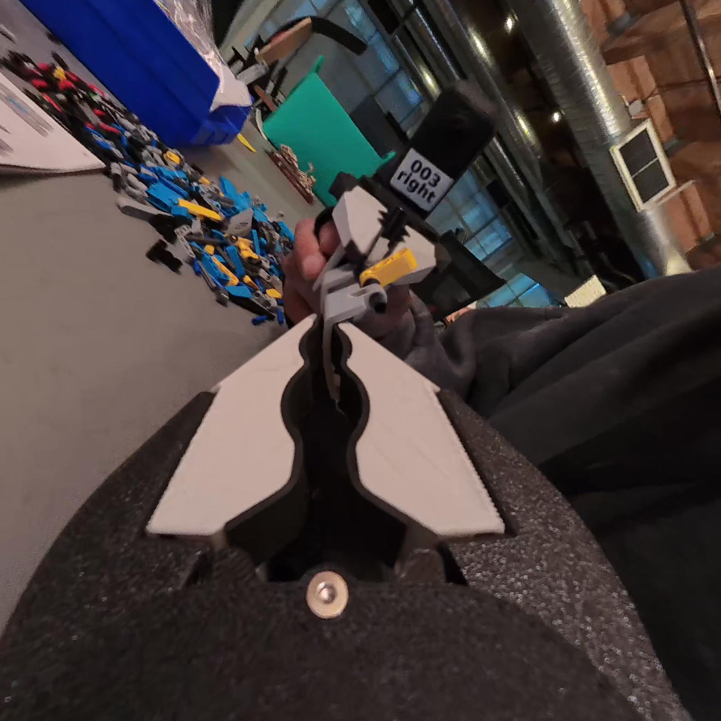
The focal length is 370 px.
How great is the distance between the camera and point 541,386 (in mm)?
368

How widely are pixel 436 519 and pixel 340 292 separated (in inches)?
3.88

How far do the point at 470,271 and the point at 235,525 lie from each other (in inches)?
57.58

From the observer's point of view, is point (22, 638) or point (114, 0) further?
point (114, 0)

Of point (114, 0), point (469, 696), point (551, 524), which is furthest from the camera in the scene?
point (114, 0)

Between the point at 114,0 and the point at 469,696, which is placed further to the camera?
the point at 114,0

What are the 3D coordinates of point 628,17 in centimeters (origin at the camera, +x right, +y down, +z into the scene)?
(225.1, -292.4, 328.7)

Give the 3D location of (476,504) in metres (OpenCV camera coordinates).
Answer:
(0.021, 0.026, 0.070)

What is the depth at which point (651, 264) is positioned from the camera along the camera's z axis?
4106 mm

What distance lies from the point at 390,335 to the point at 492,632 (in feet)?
0.936

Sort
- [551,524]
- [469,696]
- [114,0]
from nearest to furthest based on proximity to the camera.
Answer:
1. [469,696]
2. [551,524]
3. [114,0]

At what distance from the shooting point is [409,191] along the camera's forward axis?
0.937 ft

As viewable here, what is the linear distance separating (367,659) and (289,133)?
1.523 m

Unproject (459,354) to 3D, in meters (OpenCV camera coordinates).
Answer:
(0.118, -0.010, 0.468)

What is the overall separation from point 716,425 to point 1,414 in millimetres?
379

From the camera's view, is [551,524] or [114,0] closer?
[551,524]

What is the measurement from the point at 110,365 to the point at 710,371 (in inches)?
14.54

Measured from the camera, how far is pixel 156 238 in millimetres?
285

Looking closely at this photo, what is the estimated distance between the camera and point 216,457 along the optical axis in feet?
0.246

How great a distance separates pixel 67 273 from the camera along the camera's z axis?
19.0 cm

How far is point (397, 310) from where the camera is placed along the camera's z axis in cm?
28.1

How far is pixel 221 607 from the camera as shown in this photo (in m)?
0.049

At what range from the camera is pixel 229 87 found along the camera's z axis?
1.481 feet
